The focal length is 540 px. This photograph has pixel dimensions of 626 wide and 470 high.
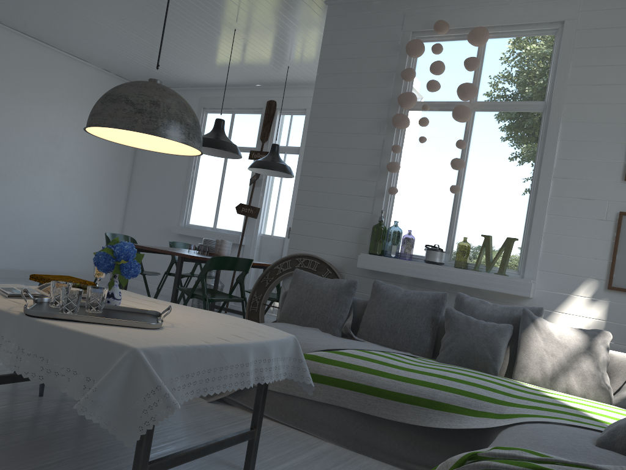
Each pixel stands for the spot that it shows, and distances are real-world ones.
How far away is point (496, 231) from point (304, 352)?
1976 millimetres

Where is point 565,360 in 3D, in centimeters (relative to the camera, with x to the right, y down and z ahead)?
(164, 75, 352)

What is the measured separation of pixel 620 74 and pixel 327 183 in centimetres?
258

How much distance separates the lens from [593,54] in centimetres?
421

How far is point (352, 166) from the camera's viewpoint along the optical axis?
17.0 ft

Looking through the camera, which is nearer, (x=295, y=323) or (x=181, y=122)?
(x=181, y=122)

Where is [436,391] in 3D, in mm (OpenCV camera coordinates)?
(733, 867, 3211)

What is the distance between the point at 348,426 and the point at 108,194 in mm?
7770

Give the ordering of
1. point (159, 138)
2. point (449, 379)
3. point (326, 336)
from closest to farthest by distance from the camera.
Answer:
point (159, 138), point (449, 379), point (326, 336)

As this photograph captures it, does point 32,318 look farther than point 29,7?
No

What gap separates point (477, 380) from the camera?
3355 millimetres

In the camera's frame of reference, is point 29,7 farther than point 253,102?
No

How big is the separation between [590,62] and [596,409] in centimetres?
268

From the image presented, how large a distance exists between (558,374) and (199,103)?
7654mm

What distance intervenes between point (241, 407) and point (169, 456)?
156 cm

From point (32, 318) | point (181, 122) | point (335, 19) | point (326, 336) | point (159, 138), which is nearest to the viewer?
point (32, 318)

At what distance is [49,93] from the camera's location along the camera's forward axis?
28.2 ft

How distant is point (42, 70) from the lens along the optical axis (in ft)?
27.6

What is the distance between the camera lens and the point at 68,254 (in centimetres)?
925

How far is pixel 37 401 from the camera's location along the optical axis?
3.29 metres

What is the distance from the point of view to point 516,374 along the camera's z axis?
11.8ft

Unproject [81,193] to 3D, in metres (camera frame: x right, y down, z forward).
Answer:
(-3.97, -0.89, 9.30)

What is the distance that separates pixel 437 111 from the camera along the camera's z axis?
487 centimetres
